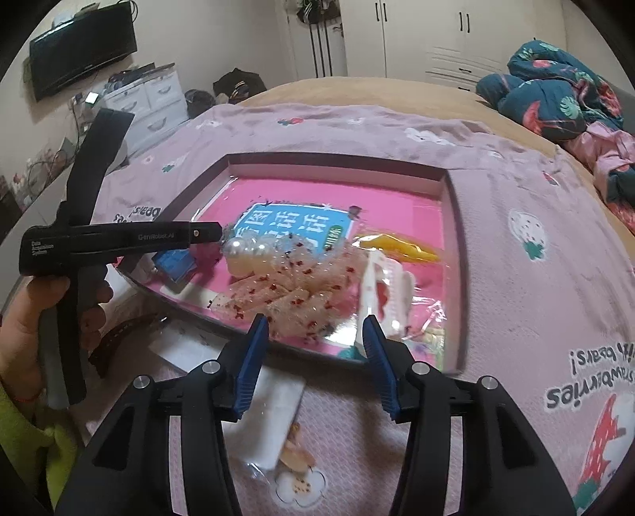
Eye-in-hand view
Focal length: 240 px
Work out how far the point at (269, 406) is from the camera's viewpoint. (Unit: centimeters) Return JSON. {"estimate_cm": 11.8}
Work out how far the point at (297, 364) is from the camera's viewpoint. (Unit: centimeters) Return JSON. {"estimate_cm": 15.2}
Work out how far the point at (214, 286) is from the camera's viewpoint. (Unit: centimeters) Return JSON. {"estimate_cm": 20.8}
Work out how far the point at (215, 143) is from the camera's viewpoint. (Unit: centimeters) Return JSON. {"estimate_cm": 44.6}
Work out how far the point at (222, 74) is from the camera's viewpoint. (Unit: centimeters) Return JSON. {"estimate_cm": 172.0}
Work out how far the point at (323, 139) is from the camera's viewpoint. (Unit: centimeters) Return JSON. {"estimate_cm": 37.4}
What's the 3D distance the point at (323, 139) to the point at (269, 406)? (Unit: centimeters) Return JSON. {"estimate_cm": 38.5}
